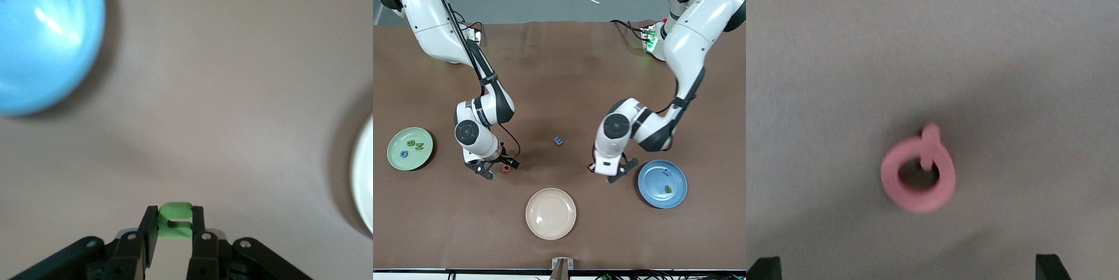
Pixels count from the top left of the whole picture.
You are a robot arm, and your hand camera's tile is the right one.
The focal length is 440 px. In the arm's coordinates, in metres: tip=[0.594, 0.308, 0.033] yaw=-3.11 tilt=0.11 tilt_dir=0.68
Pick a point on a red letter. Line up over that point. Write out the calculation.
Red letter: at (917, 173)
Where the gripper would land: (920, 219)
Error right in the picture ≈ -0.001 m
Error up in the picture ≈ 0.023 m
Picture right, in the arm's axes = (cos(yaw), sin(yaw)) = (cos(-3.11), sin(-3.11)) = (-1.000, -0.032)
Picture up, in the arm's axes = (-sin(yaw), cos(yaw)) = (0.032, -1.000)
Move = error right * picture right + error up * picture up = -0.001 * (-1.000, -0.032) + 0.023 * (0.032, -1.000) = (0.002, -0.023) m
New position = tip + move = (0.594, 0.308) + (0.002, -0.023) = (0.596, 0.285) m
Distance to move = sqrt(0.002^2 + (-0.023)^2) = 0.023 m
Lined up to begin with (within 0.02 m)? 0.023 >= 0.02, so no
